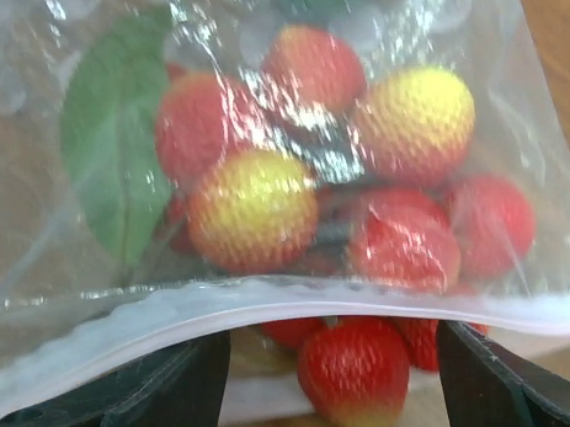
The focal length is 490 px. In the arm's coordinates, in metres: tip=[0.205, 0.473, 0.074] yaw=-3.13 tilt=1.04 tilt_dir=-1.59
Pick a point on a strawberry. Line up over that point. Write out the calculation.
Strawberry: pixel (355, 378)
Where the gripper would land: (329, 328)
Offset right in the picture ~ 0.009 m
Offset up in the picture ~ -0.016 m
Picture right, in the arm's axes = (cos(yaw), sin(yaw)) = (cos(-3.13), sin(-3.13)) = (-1.000, -0.012)
Picture up, in the arm's axes = (-sin(yaw), cos(yaw)) = (0.012, -1.000)
Move = offset right * picture right + offset up * picture up = 0.009 * (-1.000, -0.012) + (-0.016) * (0.012, -1.000) = (-0.009, 0.016) m
Target = tip + move = (0.205, 0.473) + (-0.009, 0.016) = (0.196, 0.489) m
Distance to move = sqrt((-0.009)**2 + 0.016**2) = 0.018 m
Lined up already (within 0.02 m)? 0.018 < 0.02, so yes
